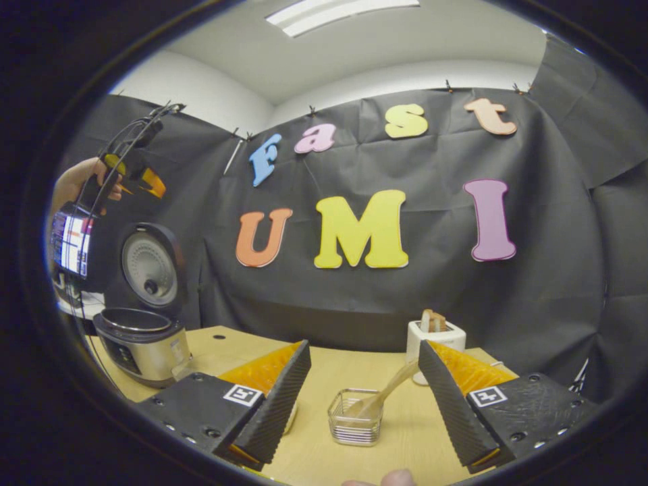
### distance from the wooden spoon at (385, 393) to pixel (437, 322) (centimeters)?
33.2 cm.

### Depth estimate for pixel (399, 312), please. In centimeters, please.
65.5 cm.

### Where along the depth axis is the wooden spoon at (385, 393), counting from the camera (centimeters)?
24.1 cm.

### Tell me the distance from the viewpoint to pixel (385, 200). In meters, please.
0.771 m.

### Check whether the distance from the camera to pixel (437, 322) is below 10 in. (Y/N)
N.

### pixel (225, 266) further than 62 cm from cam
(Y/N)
Y.

